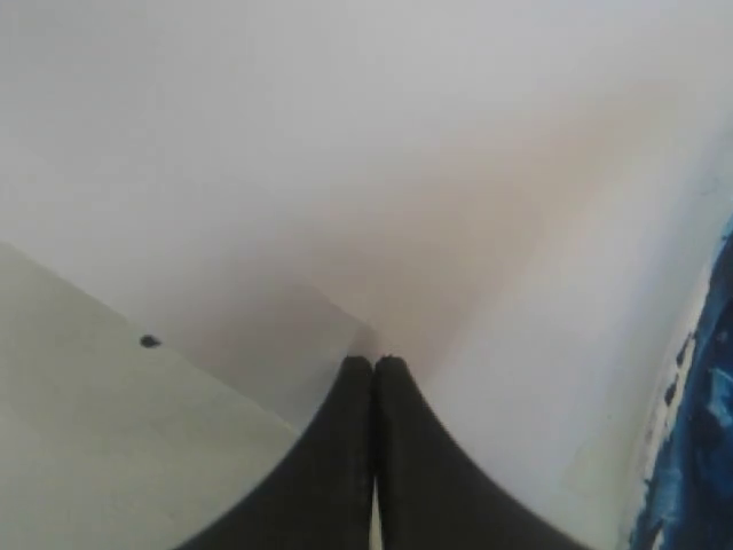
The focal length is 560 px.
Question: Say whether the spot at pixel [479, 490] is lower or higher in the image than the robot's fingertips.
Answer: lower

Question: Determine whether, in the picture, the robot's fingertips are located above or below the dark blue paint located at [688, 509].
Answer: above

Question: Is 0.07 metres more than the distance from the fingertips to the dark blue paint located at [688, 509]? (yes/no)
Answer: no

